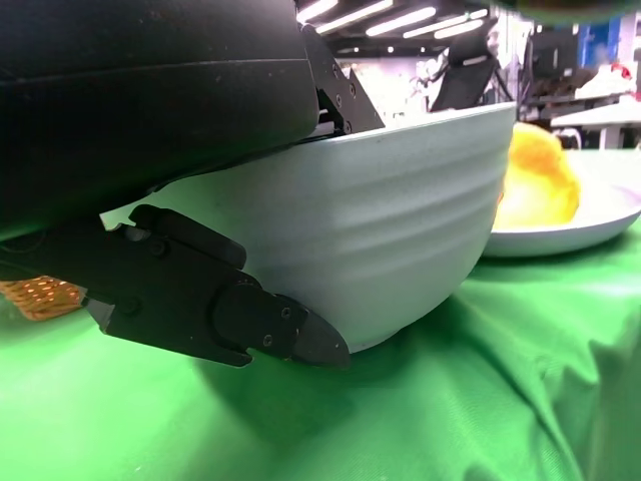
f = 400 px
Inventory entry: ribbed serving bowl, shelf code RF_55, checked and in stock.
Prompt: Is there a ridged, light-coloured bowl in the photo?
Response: Yes, a ridged, light-coloured bowl is in view.

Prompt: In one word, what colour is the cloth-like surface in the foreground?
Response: Green

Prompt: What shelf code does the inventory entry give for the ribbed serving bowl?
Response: The shelf code given is RF_55.

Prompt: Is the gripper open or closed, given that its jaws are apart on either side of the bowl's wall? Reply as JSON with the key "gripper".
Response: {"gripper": "open"}

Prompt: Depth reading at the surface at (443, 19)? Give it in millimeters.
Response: Estimated at 4981 millimeters.

